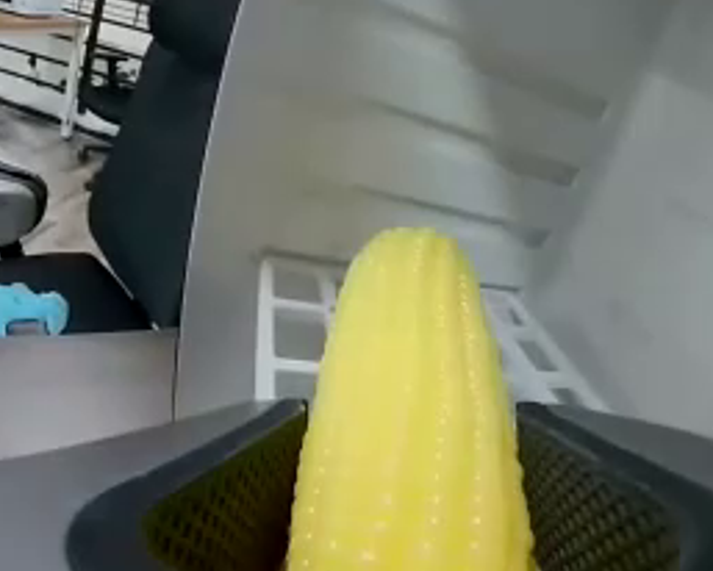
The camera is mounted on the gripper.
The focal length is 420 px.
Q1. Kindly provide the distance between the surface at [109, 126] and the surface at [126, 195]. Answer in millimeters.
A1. 2158 millimeters

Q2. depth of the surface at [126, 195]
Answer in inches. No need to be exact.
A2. 34 inches

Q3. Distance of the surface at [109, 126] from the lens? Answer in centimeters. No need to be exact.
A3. 248 centimeters

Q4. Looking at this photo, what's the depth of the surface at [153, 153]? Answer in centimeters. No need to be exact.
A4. 77 centimeters

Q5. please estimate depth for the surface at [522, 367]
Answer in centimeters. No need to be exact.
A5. 20 centimeters

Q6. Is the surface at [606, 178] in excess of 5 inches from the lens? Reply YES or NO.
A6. YES

